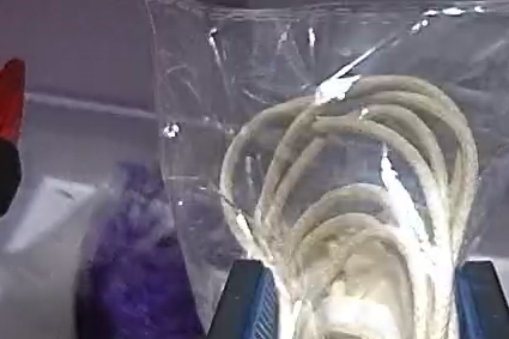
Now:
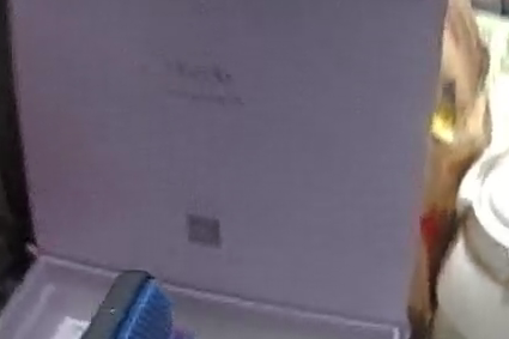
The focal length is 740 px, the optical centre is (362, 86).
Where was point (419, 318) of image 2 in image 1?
out of view
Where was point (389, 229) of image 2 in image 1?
out of view
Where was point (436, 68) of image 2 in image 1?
out of view
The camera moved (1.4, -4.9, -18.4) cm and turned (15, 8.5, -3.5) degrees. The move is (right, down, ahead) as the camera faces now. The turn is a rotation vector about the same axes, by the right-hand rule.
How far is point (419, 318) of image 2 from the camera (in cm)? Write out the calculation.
Same point in image 1: out of view, so can't triangulate
Depth ≈ 40.1 cm
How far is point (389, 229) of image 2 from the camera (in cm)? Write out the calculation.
Same point in image 1: out of view, so can't triangulate
Depth ≈ 35.9 cm
